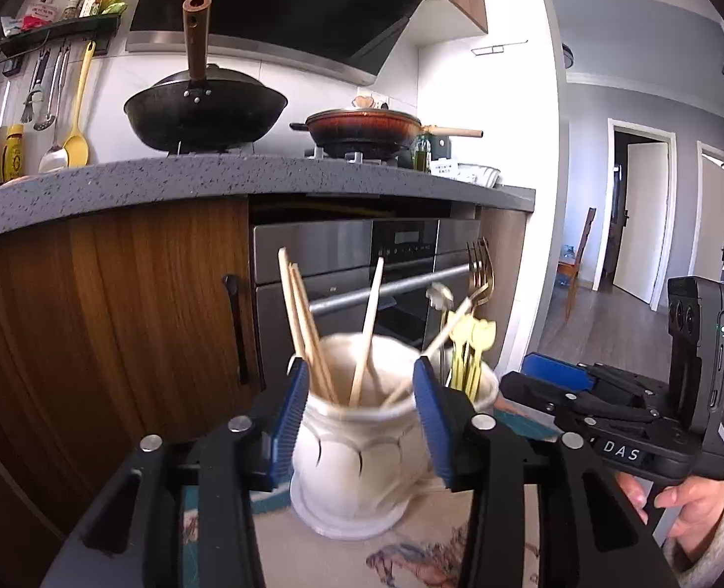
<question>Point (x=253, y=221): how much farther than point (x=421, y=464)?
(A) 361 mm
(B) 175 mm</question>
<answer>(B)</answer>
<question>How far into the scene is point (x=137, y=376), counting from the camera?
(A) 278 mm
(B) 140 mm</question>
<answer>(A)</answer>
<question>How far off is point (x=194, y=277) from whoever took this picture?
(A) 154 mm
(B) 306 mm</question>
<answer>(B)</answer>
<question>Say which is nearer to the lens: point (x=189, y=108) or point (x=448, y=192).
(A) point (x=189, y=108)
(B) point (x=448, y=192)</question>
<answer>(A)</answer>
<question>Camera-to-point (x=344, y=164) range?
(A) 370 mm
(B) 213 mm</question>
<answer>(A)</answer>
